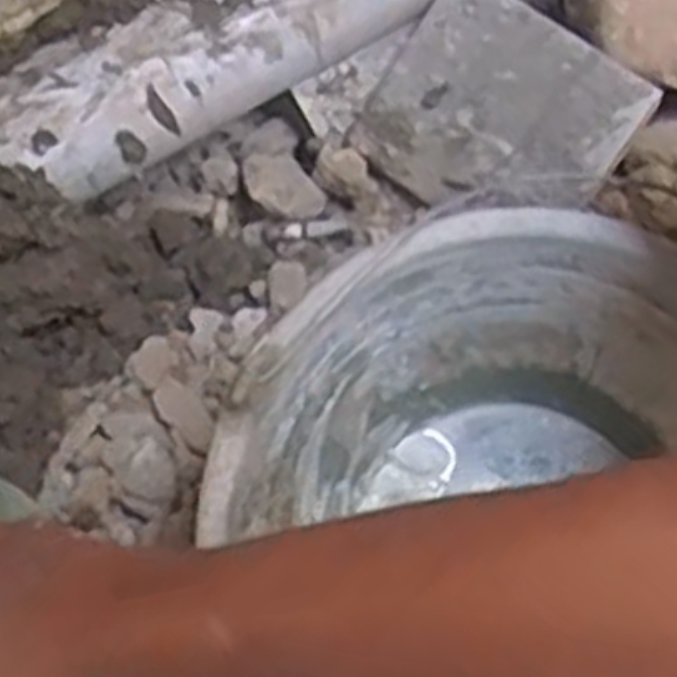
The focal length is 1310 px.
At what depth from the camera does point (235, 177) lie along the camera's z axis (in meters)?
0.767

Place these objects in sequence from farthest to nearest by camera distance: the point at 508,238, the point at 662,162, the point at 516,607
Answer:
the point at 662,162 → the point at 508,238 → the point at 516,607

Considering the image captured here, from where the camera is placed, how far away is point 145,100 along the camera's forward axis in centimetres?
69.4

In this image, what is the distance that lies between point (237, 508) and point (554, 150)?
27.8 centimetres

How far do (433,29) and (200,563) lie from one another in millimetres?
379

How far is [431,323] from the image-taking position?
0.595 metres

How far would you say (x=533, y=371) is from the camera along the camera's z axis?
647 mm

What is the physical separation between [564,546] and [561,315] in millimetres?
242

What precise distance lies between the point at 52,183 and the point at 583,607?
16.84 inches

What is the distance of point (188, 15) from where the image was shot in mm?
693

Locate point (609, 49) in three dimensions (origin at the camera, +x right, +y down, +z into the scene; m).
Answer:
(0.143, -0.153, 0.677)

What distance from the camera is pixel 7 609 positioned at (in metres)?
0.448

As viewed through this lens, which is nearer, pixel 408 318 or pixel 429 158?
pixel 408 318

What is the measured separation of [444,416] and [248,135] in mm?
224

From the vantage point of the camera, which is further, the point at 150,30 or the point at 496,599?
the point at 150,30

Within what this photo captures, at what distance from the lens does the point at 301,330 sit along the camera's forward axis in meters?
0.536

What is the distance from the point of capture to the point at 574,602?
1.197 feet

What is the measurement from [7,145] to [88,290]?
3.42 inches

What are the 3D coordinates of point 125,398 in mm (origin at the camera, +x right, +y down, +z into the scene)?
(-111, 30, 692)

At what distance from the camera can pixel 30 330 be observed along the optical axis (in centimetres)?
71.1

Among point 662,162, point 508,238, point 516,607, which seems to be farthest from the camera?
point 662,162

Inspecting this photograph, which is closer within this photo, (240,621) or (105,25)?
(240,621)

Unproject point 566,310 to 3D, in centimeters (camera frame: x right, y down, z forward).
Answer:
(10.4, -1.3, 59.2)
